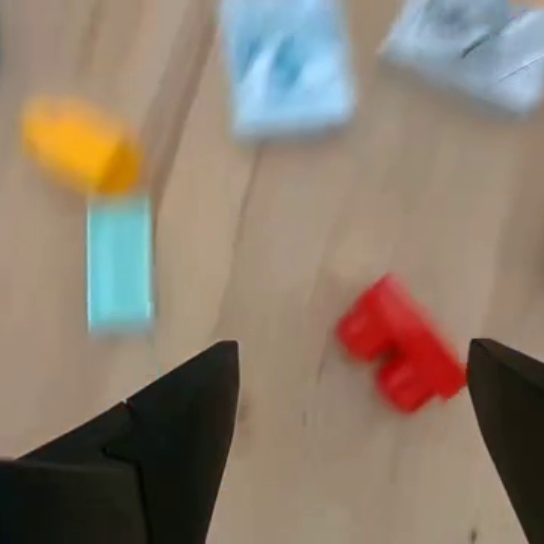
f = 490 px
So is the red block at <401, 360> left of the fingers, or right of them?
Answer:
Right
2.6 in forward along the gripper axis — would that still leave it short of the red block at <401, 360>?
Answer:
Yes
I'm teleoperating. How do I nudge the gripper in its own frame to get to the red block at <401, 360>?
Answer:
1.4 in to the right, 2.6 in down, 4.3 in forward
